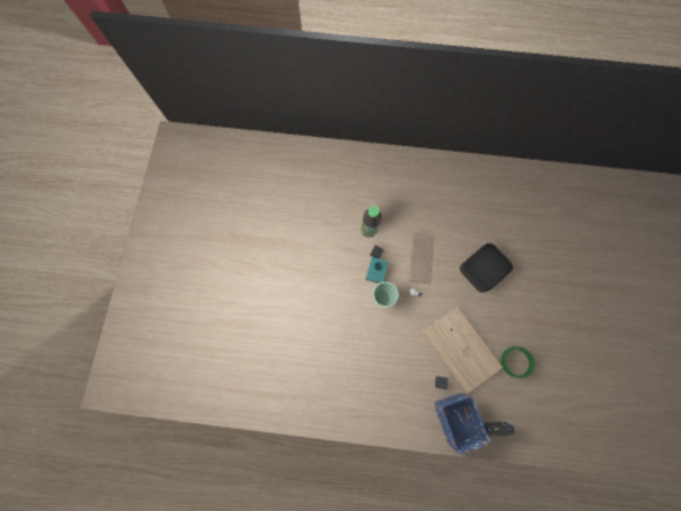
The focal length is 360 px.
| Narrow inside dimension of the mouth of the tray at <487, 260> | 113 mm |
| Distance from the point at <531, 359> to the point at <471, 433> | 280 mm |
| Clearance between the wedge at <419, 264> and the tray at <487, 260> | 88 mm |
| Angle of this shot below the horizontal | 75 deg |
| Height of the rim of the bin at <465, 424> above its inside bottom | 73 mm |
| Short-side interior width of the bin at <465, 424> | 85 mm |
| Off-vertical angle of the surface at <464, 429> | 90 deg |
